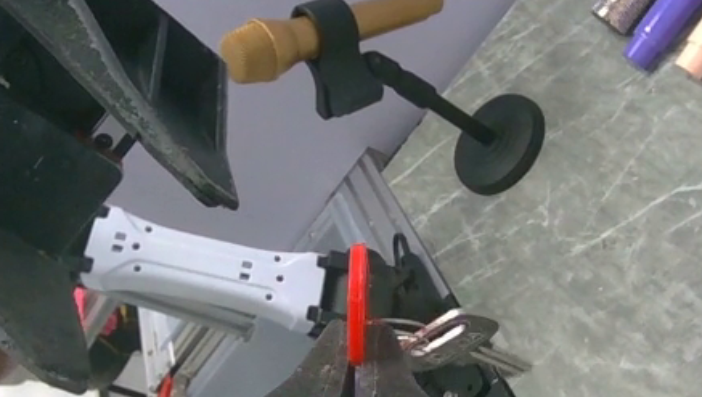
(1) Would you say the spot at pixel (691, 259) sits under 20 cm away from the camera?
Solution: No.
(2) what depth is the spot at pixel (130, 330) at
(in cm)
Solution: 147.9
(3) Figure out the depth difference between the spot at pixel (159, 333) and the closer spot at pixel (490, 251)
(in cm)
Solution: 53.9
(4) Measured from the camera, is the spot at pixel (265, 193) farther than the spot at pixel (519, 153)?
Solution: Yes.
